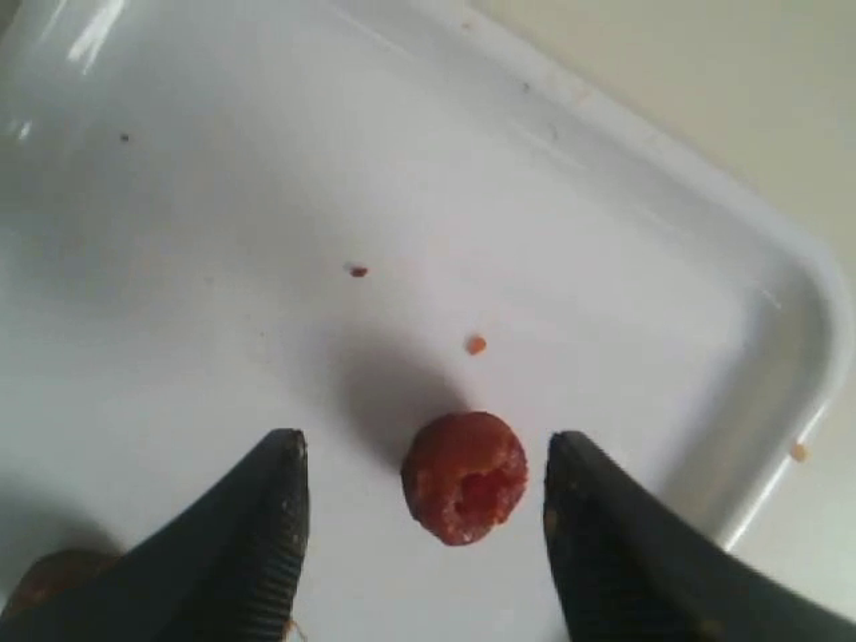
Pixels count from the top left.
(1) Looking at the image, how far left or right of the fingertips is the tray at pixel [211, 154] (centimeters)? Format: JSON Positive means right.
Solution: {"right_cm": -4.6}
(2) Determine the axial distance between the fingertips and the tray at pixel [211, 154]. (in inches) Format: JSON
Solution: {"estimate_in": 1.9}
